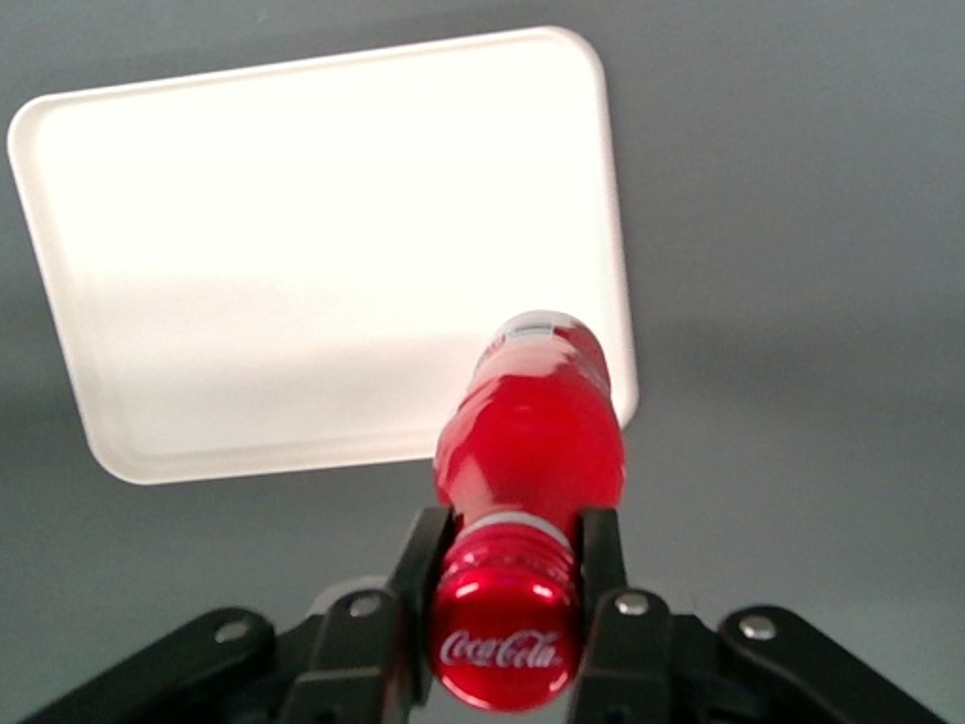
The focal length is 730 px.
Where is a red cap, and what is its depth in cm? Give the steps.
Pixel: (504, 645)
Opposite edges: (506, 513), (506, 709)
Span in the image = 709 - 513 = 196 px
True span ≈ 3.3 cm
Depth = focal length × true span / span in the image = 730 × 3.3 / 196 = 12.3 cm
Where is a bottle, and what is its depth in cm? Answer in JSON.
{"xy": [530, 453], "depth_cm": 17.2}
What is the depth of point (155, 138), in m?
0.453
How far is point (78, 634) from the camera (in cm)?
53.0
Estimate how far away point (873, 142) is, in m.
0.450
